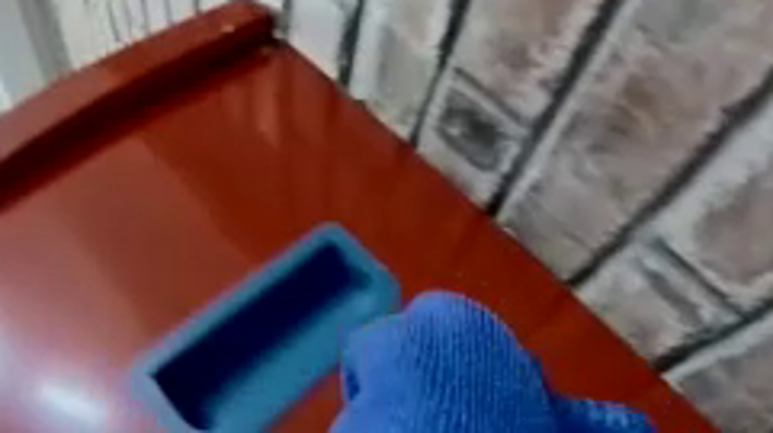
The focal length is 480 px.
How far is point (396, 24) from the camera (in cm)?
22.7
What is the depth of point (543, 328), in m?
0.16
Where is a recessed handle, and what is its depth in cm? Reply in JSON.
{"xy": [261, 335], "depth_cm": 13.6}
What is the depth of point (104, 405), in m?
0.12
